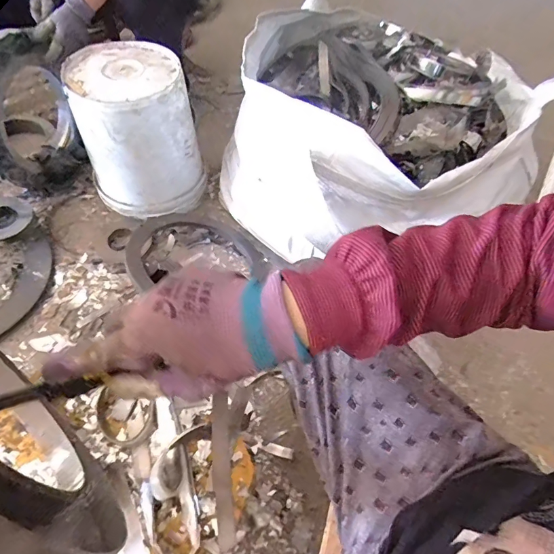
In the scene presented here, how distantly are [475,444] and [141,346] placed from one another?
39.7cm

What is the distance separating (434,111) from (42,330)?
100.4 cm

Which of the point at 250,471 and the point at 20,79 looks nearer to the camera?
the point at 250,471

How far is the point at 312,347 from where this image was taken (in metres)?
0.249

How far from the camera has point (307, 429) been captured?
54.4 centimetres

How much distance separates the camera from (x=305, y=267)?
21.90 inches

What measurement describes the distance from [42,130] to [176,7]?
600 mm

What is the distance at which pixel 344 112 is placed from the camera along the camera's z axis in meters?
0.849

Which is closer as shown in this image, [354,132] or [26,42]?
[354,132]

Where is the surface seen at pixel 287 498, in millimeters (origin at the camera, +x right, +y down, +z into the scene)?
(21, 439, 793)

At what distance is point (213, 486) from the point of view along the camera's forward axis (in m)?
0.560

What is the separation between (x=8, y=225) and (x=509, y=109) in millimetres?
1272

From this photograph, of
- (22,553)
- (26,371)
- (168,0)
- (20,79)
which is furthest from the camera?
(20,79)

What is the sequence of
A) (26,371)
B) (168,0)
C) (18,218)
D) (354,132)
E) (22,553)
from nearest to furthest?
(22,553) < (354,132) < (26,371) < (18,218) < (168,0)

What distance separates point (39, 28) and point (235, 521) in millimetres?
1142

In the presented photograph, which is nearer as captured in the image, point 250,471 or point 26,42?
point 250,471

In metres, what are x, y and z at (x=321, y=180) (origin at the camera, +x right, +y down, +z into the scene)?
(0.079, -0.172, 0.712)

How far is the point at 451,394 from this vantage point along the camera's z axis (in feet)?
1.636

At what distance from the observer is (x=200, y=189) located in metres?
1.182

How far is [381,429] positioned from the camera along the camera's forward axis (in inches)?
18.44

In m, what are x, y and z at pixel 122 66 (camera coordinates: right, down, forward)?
(-0.361, -0.492, 0.935)

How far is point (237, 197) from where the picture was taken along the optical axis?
1099 mm
